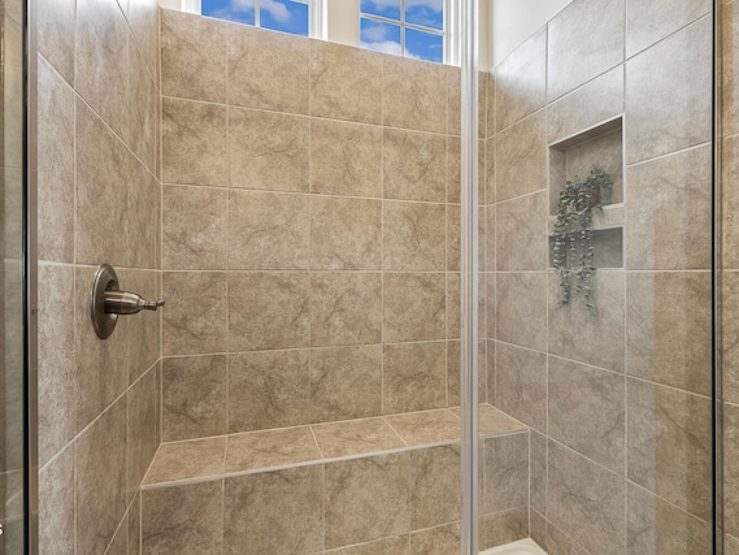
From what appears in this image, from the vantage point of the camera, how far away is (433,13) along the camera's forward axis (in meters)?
1.69

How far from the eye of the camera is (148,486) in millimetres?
1062

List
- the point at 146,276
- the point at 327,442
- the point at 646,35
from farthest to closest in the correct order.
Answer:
the point at 327,442
the point at 146,276
the point at 646,35

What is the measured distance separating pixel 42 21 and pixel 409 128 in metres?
1.37

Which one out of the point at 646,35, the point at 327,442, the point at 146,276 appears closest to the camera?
the point at 646,35

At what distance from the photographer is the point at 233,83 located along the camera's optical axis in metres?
1.43

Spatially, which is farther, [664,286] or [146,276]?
[146,276]

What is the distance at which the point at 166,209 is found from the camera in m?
1.37

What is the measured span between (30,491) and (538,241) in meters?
0.87

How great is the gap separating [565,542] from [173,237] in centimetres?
151

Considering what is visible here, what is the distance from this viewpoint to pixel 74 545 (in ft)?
2.05

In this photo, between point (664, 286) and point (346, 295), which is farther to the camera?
point (346, 295)

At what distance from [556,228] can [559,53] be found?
33cm

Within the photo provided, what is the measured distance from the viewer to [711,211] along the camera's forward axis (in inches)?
25.8

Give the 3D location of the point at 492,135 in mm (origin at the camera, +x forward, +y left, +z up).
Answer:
(645, -232, 266)

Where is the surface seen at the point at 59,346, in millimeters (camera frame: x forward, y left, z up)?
(575, 511, -113)

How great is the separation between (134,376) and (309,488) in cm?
68

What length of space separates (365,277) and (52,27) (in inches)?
48.1

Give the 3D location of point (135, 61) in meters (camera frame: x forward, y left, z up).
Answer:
(1.02, 0.69, 0.63)

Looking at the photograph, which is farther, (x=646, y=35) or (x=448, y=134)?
(x=448, y=134)

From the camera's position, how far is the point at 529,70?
0.66 metres

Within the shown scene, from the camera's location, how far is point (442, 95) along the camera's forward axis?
5.60 feet

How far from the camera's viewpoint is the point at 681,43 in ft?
2.10
